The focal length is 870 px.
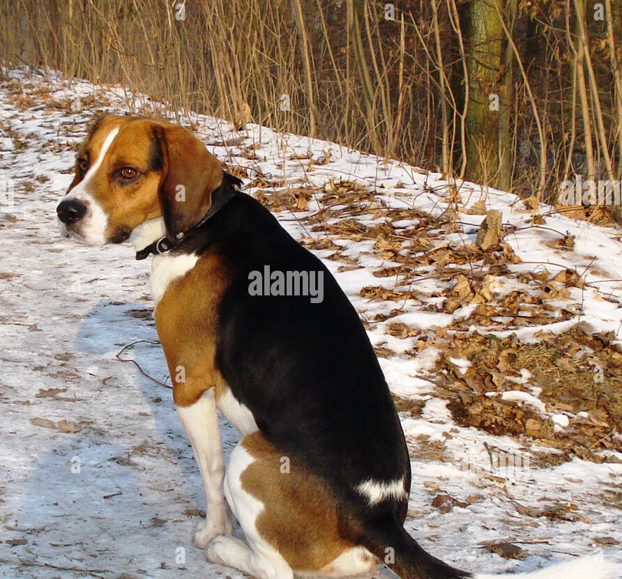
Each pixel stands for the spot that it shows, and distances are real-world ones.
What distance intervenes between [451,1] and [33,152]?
492 centimetres

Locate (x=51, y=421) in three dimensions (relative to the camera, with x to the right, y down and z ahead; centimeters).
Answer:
(-125, 64, 413)

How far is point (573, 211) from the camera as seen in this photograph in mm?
7084

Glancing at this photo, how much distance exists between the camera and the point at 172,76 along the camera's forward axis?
10606mm

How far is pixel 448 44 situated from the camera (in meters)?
11.7

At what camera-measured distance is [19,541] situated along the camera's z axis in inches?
125

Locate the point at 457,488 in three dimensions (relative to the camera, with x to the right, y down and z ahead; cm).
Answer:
(67, 91, 397)

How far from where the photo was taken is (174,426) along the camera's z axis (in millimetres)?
4283

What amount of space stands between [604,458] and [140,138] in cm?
273

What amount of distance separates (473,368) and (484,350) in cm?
17

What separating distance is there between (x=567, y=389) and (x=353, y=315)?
1948mm

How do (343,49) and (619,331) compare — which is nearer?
(619,331)

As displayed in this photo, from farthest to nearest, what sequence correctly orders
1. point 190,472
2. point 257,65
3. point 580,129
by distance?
point 580,129 → point 257,65 → point 190,472

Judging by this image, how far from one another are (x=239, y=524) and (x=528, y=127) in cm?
973

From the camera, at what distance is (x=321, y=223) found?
279 inches

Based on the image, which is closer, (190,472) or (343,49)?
(190,472)

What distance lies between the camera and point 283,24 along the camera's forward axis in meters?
10.2

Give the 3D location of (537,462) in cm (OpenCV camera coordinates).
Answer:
(111, 85, 426)

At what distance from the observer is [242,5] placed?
31.7 ft

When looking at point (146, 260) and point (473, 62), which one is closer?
point (146, 260)

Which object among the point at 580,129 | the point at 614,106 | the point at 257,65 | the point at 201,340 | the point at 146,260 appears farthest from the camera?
the point at 580,129

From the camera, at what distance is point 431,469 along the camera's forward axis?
4.09 m

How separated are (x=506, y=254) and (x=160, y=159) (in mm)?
3235
